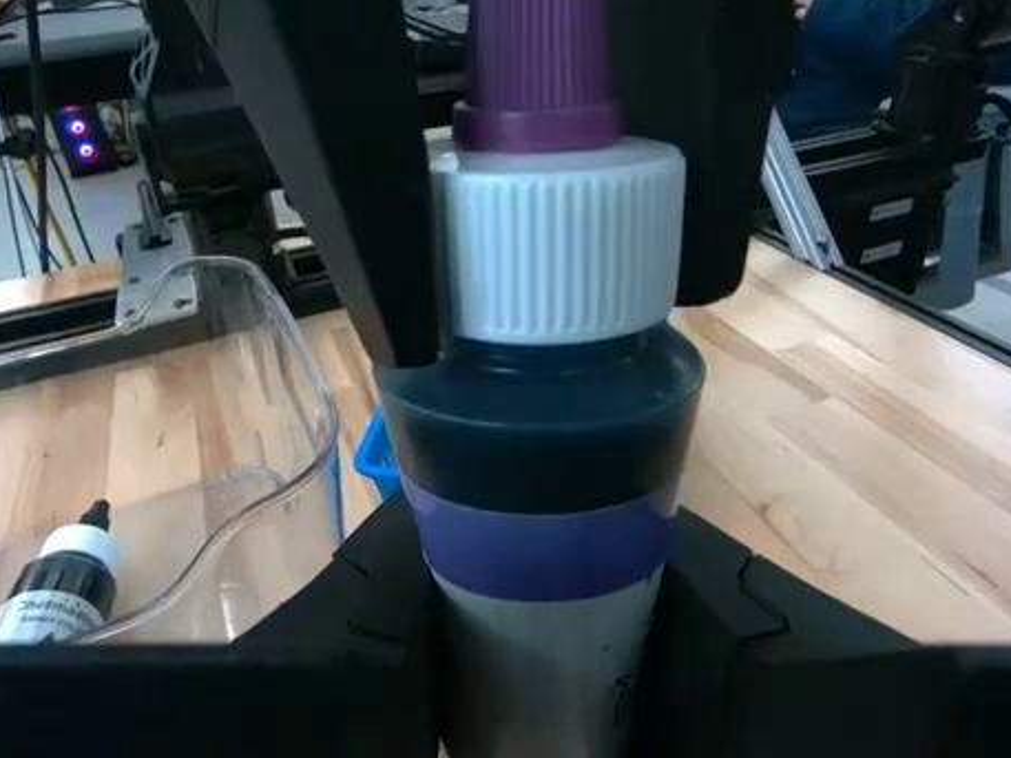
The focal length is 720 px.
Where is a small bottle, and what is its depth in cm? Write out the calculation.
Pixel: (58, 604)
Edge pixels: (30, 561), (110, 608)
Apparent span = sqrt((110 - 30)^2 + (608 - 561)^2) = 93 px
Actual span ≈ 3.3 cm
Distance from the camera = focal length * actual span / apparent span = 720 * 3.3 / 93 = 25.5 cm
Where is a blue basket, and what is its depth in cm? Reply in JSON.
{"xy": [377, 469], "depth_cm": 25.6}
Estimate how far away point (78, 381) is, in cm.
42.9
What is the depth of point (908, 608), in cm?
25.4
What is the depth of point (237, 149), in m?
0.397
